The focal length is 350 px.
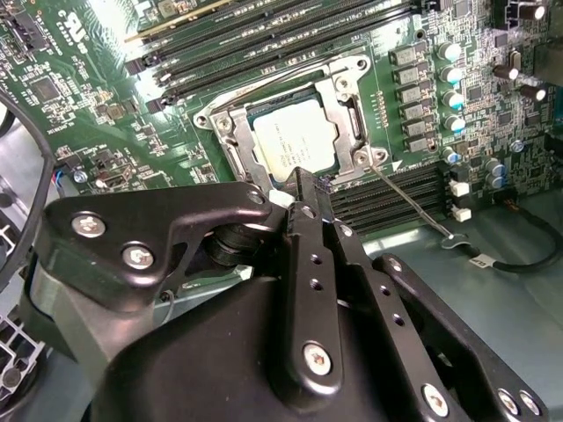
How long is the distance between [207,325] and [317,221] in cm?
6.1

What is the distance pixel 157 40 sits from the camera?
176 mm

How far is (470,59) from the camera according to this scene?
18.6cm

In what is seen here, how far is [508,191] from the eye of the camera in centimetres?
23.0

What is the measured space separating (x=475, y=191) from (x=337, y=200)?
93 mm

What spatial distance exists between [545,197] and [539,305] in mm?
89

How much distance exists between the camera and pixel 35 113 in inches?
7.75

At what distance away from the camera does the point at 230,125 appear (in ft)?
0.65

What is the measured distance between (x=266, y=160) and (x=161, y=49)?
0.08 metres

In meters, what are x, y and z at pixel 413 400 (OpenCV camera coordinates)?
(0.024, 0.035, 0.062)

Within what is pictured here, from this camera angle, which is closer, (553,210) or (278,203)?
(278,203)

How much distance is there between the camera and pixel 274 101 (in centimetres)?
19.2

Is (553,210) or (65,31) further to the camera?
(553,210)

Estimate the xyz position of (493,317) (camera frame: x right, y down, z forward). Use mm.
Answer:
(111, 57, 179)

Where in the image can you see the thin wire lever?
[409,200]

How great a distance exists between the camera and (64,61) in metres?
0.18

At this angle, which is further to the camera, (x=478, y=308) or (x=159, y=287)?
(x=478, y=308)

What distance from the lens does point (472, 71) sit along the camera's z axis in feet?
0.62
